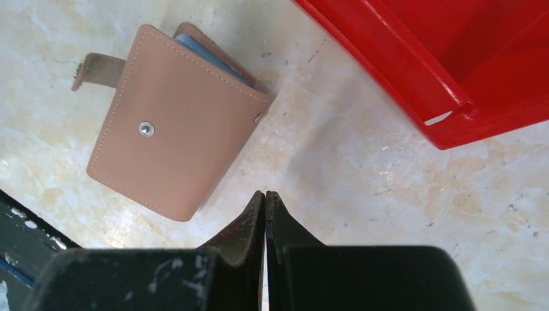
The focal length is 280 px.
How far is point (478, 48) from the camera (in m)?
0.141
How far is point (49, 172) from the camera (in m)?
0.231
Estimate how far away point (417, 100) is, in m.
0.123
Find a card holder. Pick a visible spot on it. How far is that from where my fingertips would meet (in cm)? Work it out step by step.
Where the fingertips would meet: pixel (267, 196), depth ≈ 14.9 cm
Card holder: pixel (184, 115), depth ≈ 15.9 cm
Forward = object depth − fingertip depth = 15.9 − 14.9 = 1.0 cm
Right of the fingertips ≈ -4.7 cm
Down from the fingertips ≈ -4.4 cm
Distance = √(forward² + right² + down²) = √(1.0² + (-4.7)² + (-4.4)²) = 6.5 cm
